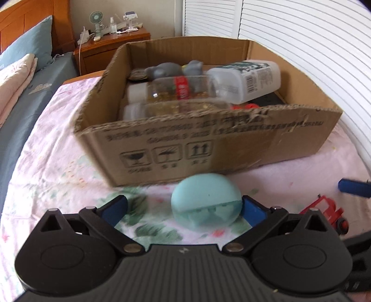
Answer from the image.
Query: how far is the cardboard box at <208, 144> from the point at <203, 236> in real life
Use cm.
Result: 7.6
Query: depth from camera for the cardboard box at <208, 144>
Use cm.
Result: 12.8
Query: Along the viewing direction, how far away is the point at <174, 86>? Use cm.
Result: 16.2
Query: How much distance separates the camera from the point at <169, 150>? Use cm.
Result: 12.6
Query: Which sits closer to the camera, the point at <203, 236> or the point at <44, 130>, in this frame?
Result: point at <203, 236>
Query: Next, the distance between the point at <267, 149> and the point at <114, 229>. Use cm.
Result: 14.0
Query: Looking at this photo, is the point at <46, 150> farther from the camera than the point at <114, 229>? Write 1 for yes and 0 for no.
Result: 1
Query: Could you check if the point at <267, 149> is closer to the camera than 30cm? Write 1 for yes and 0 for no.
Result: 1
